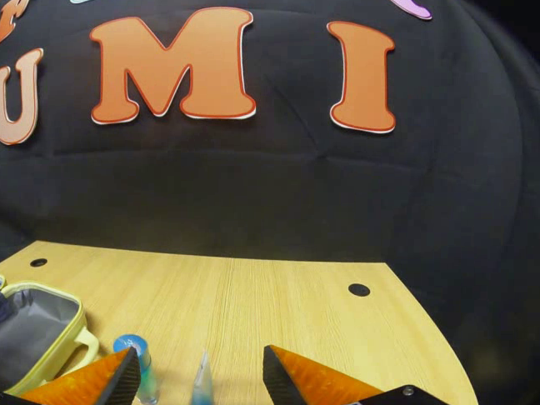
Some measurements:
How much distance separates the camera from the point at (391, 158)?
Roughly 584 millimeters
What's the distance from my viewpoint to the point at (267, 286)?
Roughly 563 millimeters
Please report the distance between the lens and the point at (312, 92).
Roughly 516 millimeters
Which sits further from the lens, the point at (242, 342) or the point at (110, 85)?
The point at (110, 85)
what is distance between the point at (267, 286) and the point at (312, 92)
Roughly 465 millimeters
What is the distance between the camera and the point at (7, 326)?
Roughly 258 millimeters
